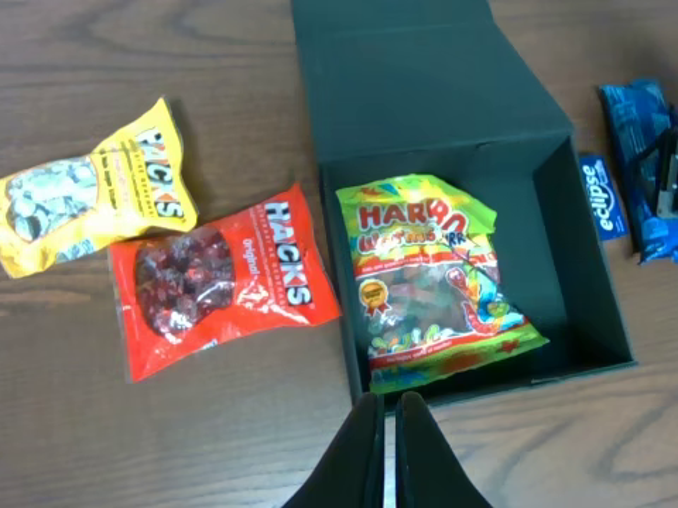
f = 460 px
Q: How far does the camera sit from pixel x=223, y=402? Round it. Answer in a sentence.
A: The distance from the camera to pixel x=223, y=402 is 37 cm.
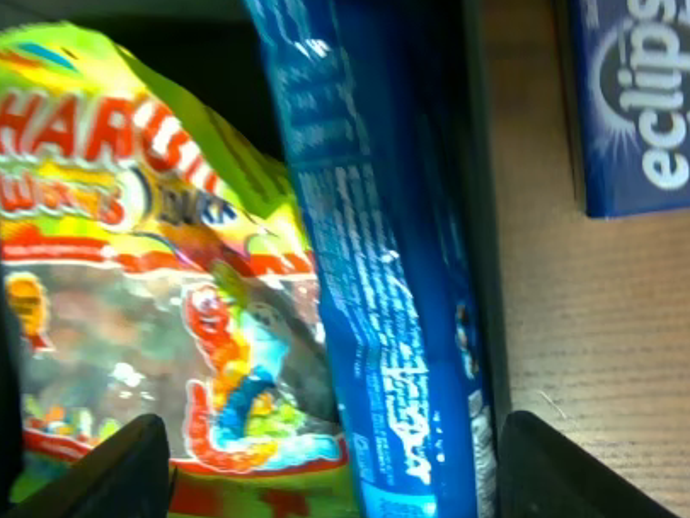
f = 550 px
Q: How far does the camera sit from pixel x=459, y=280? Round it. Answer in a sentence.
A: The distance from the camera to pixel x=459, y=280 is 14 cm.
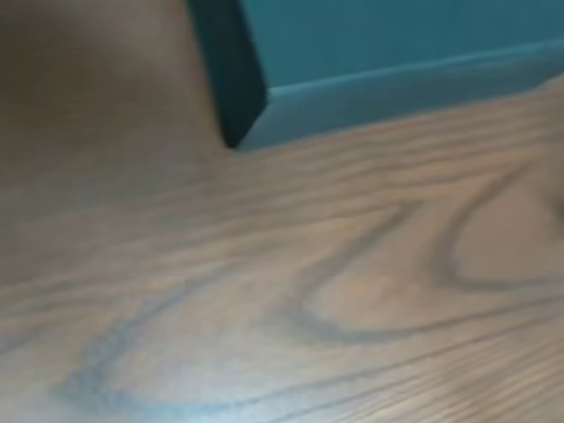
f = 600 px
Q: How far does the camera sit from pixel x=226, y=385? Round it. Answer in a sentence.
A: The distance from the camera to pixel x=226, y=385 is 31 cm.
